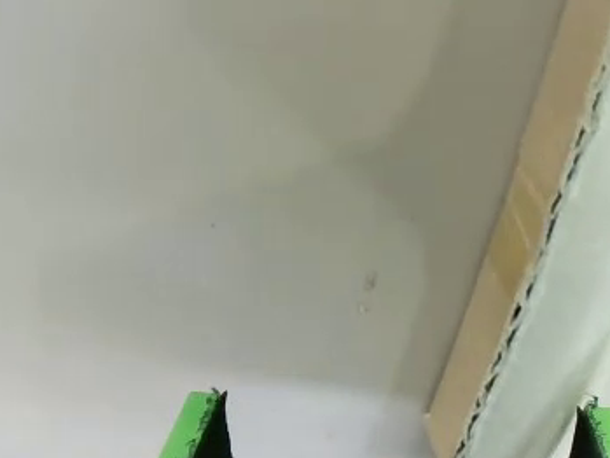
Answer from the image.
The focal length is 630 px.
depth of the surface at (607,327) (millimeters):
136
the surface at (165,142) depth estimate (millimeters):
242
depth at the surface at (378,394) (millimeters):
304
